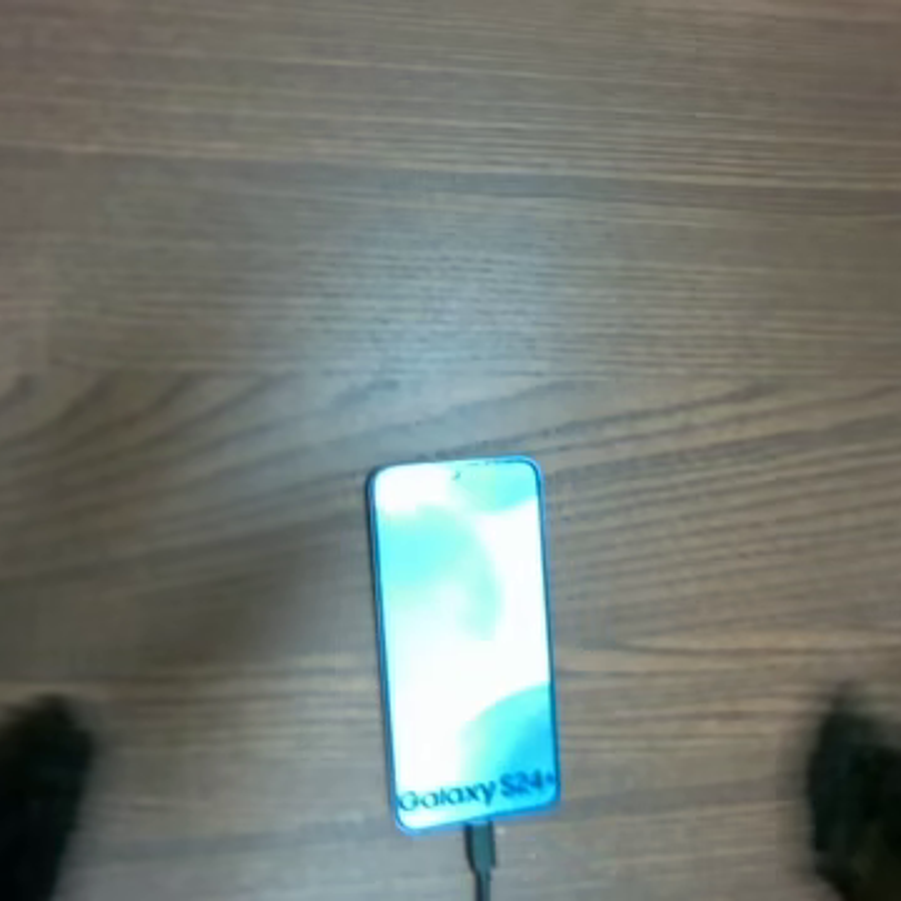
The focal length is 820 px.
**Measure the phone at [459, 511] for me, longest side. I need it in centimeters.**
close to 15.7 cm

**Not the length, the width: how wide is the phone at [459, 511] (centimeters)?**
The phone at [459, 511]: about 7.4 cm.

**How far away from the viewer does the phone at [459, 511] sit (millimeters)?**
The phone at [459, 511] sits about 351 mm away.

